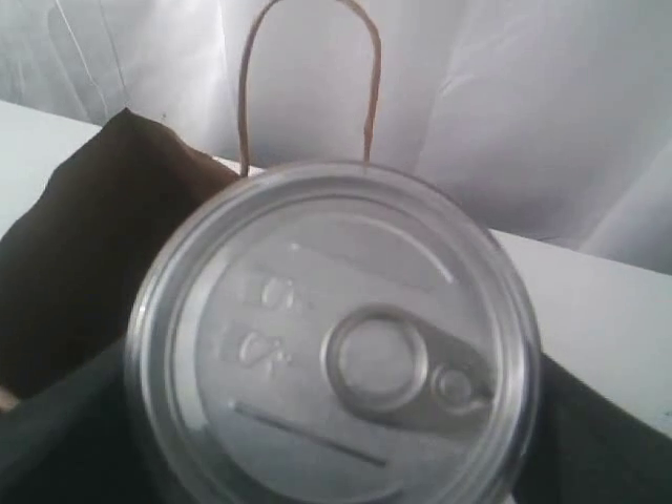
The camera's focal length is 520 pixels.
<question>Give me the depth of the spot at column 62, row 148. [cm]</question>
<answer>It's roughly 58.9 centimetres from the lens.</answer>
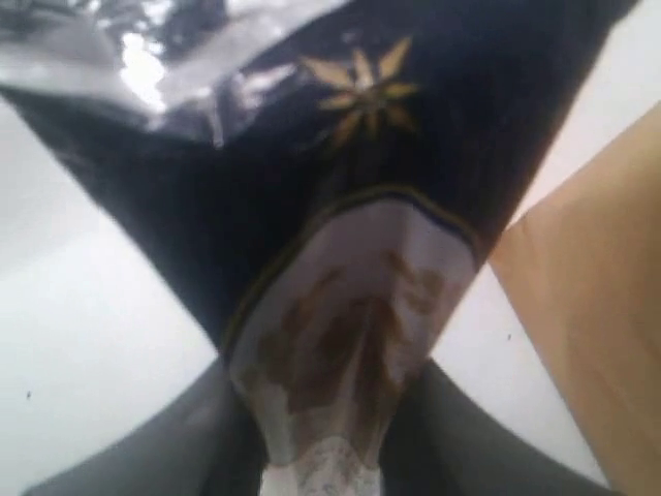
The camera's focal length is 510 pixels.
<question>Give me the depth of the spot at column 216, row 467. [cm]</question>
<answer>It's roughly 6.3 centimetres from the lens.</answer>
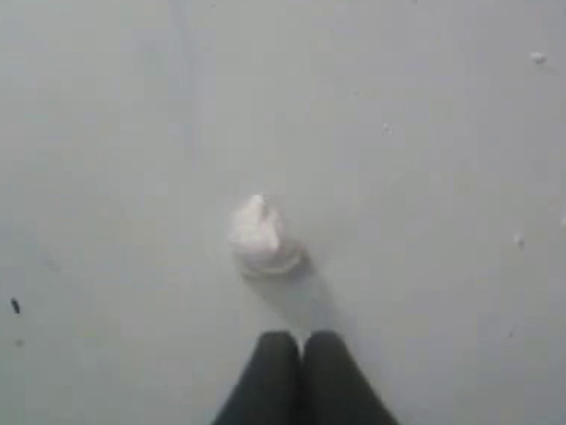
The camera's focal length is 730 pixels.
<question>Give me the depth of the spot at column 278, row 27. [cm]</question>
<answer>It's roughly 20.0 centimetres from the lens.</answer>
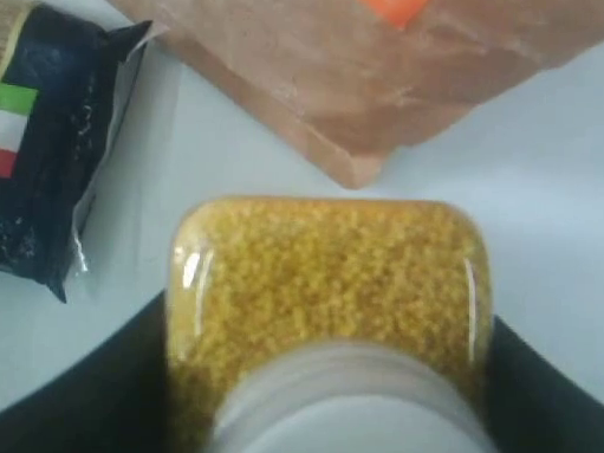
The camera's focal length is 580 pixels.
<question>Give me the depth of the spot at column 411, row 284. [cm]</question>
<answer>It's roughly 9.0 centimetres from the lens.</answer>
